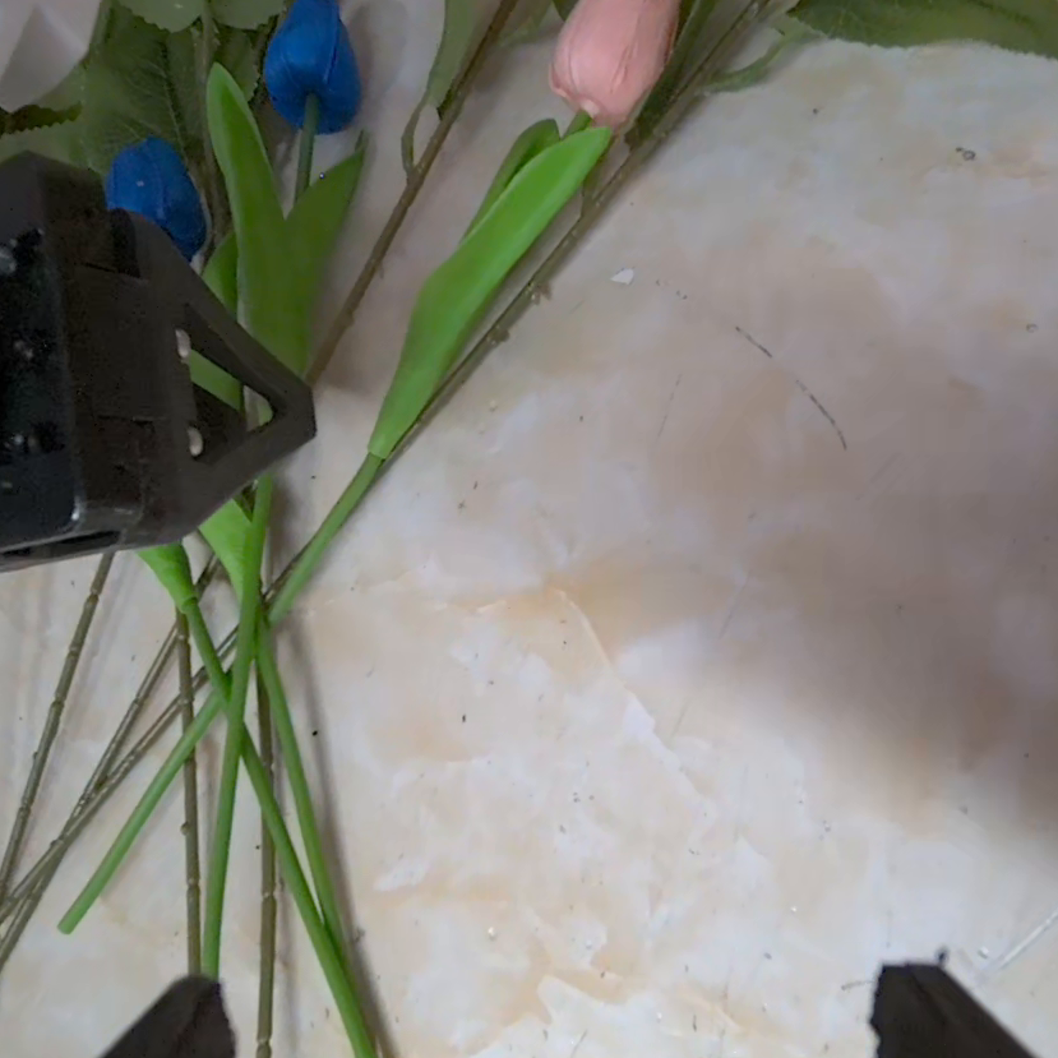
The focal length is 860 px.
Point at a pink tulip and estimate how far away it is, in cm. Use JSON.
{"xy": [619, 29], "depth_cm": 25.3}
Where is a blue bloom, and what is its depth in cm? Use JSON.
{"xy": [313, 67], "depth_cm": 30.4}
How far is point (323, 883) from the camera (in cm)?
25.4
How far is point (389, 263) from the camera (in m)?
0.306
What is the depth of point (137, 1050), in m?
0.080
